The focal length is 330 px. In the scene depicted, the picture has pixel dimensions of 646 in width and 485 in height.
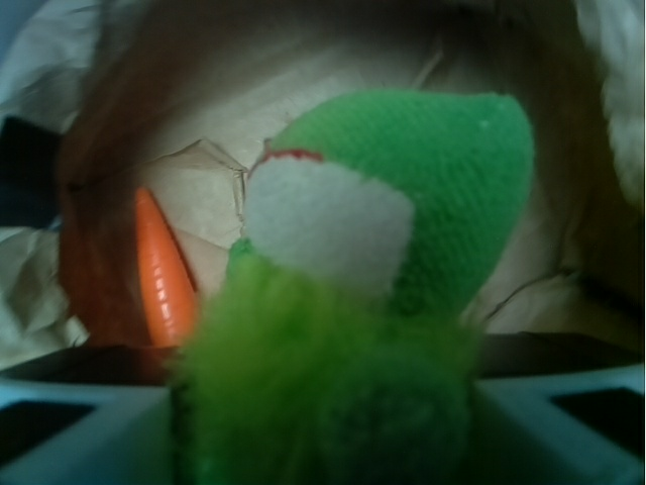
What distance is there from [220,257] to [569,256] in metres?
0.190

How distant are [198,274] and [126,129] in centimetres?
8.4

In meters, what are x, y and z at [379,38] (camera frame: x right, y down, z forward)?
(0.037, -0.107, 0.166)

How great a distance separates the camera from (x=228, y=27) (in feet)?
0.515

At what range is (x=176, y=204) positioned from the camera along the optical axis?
18.1cm

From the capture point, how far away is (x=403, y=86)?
0.554 feet

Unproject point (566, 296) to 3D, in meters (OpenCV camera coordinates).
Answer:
(0.138, 0.026, 0.168)

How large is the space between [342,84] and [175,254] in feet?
0.413

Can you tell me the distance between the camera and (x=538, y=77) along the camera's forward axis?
157 millimetres

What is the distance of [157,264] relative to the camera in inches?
6.83

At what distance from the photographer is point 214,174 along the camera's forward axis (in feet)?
0.589

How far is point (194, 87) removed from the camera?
0.546ft

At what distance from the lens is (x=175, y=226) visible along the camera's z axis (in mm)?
183

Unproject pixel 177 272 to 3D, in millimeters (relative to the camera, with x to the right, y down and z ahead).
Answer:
(-69, 13, 176)

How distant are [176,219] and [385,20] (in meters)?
0.152

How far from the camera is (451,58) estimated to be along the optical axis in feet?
0.543
